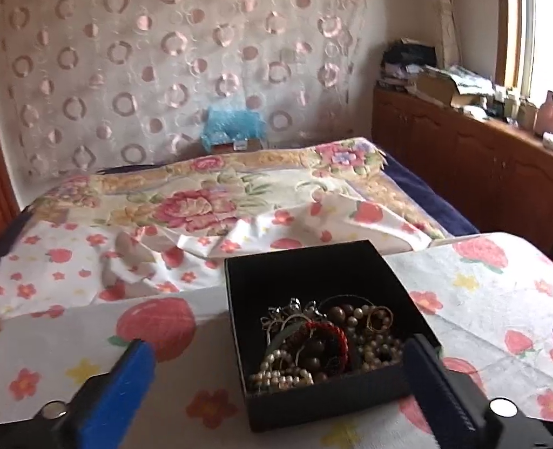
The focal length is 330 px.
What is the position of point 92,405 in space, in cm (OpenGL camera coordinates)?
(-4.8, -4.6, -6.7)

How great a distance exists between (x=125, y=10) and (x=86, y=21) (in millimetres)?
237

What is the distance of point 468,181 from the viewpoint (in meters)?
1.44

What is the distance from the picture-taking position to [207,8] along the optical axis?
1600mm

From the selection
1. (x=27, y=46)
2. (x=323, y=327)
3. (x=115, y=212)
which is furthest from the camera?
(x=27, y=46)

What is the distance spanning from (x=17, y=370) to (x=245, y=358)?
0.22 metres

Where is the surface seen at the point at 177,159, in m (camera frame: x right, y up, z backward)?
(-0.619, 0.414, -1.998)

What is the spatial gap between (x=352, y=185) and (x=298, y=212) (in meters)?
0.32

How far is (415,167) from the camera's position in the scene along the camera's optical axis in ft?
6.06

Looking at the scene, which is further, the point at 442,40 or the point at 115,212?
the point at 442,40

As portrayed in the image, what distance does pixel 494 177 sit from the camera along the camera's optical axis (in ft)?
4.17

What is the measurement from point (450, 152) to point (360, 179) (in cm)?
69.9

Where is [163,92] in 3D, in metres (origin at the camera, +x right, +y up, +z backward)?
(-0.658, 0.786, -1.773)

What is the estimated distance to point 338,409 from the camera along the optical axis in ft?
0.62

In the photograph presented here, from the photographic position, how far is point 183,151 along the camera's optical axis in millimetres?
1988

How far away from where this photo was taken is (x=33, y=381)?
0.681 feet

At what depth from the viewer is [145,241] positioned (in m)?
0.84

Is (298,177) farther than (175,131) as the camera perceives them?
No

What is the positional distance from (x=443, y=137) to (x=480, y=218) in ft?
1.55

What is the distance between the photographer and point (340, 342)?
20.6 cm

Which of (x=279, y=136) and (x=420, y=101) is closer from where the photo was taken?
(x=420, y=101)

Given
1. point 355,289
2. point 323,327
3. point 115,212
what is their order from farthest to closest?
point 115,212 > point 355,289 > point 323,327

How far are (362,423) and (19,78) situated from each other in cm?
226.2
